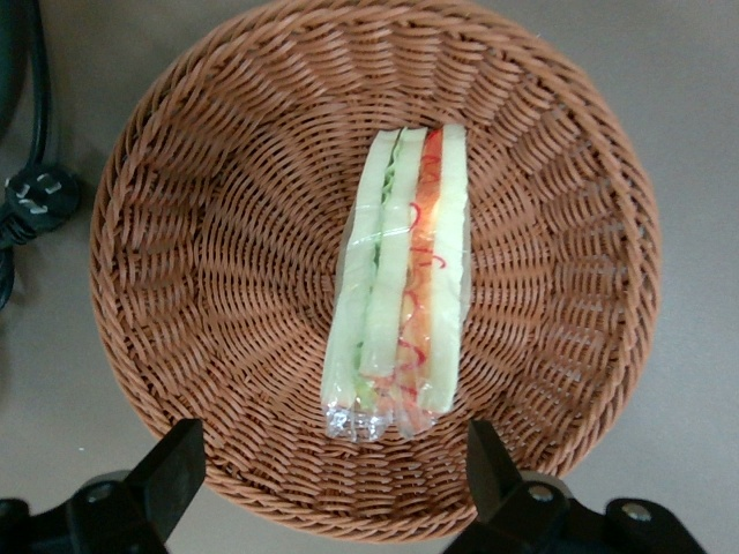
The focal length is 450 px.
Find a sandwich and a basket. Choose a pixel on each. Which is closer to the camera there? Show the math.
Sandwich: pixel (403, 289), depth ≈ 17.7 cm
Basket: pixel (208, 289), depth ≈ 27.7 cm
Compare the depths: 17.7 < 27.7
Closer: sandwich
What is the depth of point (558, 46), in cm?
24.7
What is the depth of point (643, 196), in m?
0.21
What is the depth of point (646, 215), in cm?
21.0
